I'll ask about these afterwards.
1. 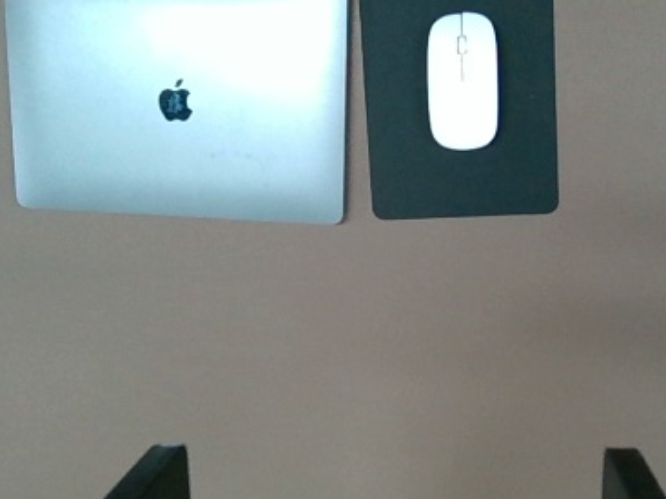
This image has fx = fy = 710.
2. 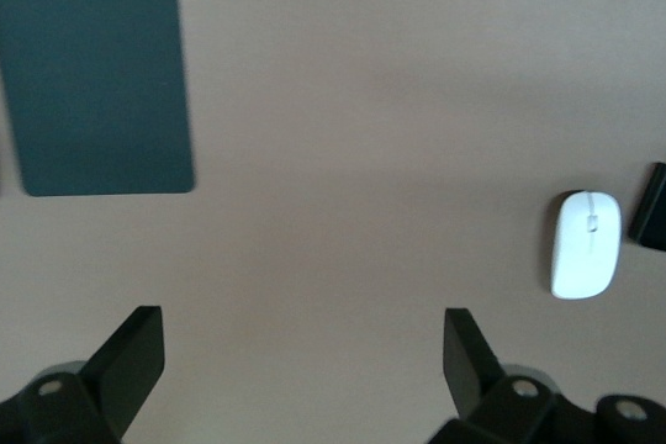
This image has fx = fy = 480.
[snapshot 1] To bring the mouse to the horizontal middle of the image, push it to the left.
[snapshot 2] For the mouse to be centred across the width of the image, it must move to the left.
